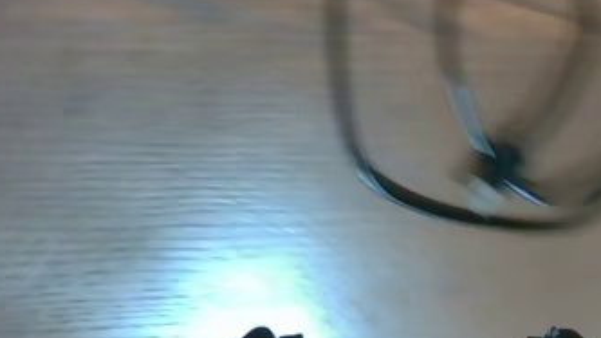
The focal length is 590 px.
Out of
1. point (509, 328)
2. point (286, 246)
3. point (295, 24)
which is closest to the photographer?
point (295, 24)

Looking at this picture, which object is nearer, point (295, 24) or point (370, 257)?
point (295, 24)

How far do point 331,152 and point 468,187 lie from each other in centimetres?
6.6

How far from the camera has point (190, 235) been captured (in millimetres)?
251

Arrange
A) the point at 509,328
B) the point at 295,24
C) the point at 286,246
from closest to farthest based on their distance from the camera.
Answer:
the point at 295,24 < the point at 286,246 < the point at 509,328

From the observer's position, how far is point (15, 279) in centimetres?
24.7

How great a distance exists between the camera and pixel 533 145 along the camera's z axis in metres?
0.26

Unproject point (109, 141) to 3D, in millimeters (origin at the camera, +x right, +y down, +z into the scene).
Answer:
(-70, -10, 238)

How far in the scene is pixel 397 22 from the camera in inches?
9.36

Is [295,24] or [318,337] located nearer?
[295,24]

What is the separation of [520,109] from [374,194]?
0.252 ft

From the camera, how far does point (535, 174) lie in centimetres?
26.2

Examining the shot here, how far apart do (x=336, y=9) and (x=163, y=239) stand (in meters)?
0.12

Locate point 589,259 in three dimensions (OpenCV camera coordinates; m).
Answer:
(0.146, 0.046, 0.277)

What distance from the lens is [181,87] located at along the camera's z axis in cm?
23.5

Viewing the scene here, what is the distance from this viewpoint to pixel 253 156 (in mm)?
245

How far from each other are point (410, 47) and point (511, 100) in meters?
0.05

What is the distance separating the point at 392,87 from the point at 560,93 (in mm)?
81

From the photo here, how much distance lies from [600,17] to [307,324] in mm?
193

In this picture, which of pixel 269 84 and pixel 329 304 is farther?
pixel 329 304

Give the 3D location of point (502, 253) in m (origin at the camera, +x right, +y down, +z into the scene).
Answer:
(0.097, 0.041, 0.270)

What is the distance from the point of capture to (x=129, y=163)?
241mm

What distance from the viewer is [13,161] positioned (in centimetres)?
23.6
